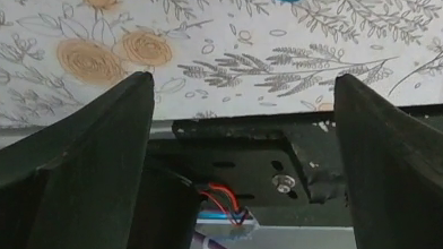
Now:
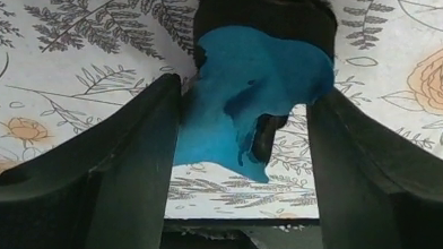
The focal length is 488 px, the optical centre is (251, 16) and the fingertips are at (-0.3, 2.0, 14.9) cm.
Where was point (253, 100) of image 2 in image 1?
out of view
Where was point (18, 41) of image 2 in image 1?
out of view
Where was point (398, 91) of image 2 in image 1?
out of view
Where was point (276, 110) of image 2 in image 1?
out of view
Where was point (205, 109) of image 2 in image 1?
out of view
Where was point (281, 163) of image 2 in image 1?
[320, 26]
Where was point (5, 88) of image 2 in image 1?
out of view
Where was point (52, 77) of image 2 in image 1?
out of view
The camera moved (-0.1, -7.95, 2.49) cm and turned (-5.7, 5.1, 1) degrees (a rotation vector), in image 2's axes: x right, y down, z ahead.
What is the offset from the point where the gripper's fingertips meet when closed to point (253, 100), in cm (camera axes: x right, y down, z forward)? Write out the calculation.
Same point in image 1: out of view, so can't triangulate
Depth by eye ≈ 13.0 cm
Right of the camera = (x − centre x) × depth / focal length = (253 − 251) × 13.0 / 488 = 0.1 cm
Down from the camera = (y − centre y) × depth / focal length = (100 − 16) × 13.0 / 488 = 2.2 cm
Offset = (right, down, depth) − fingertips = (0.1, 2.2, 13.0) − (-0.3, 2.0, 14.9) = (0.4, 0.2, -1.9) cm
Between the fingers? maybe
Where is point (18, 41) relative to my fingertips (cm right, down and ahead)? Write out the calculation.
Same point in image 1: out of view, so can't triangulate
Depth by eye ≈ 15.6 cm
Right of the camera = (x − centre x) × depth / focal length = (18 − 251) × 15.6 / 488 = -7.4 cm
Down from the camera = (y − centre y) × depth / focal length = (41 − 16) × 15.6 / 488 = 0.8 cm
Offset = (right, down, depth) − fingertips = (-7.4, 0.8, 15.6) − (-0.3, 2.0, 14.9) = (-7.1, -1.2, 0.7) cm
Between the fingers? no
